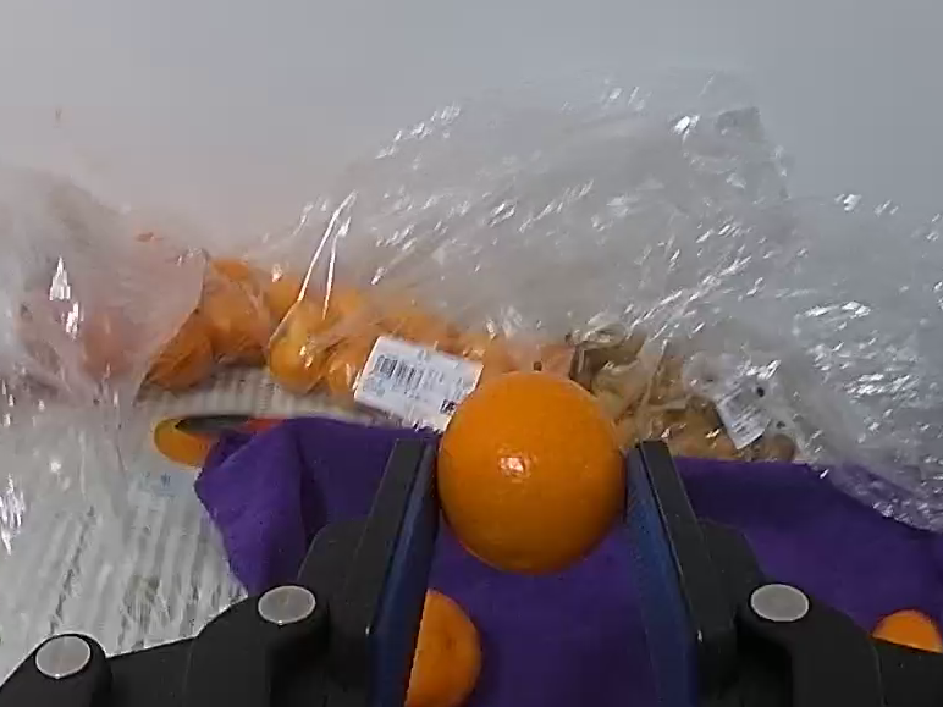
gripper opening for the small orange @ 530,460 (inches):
1.1
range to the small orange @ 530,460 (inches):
4.3
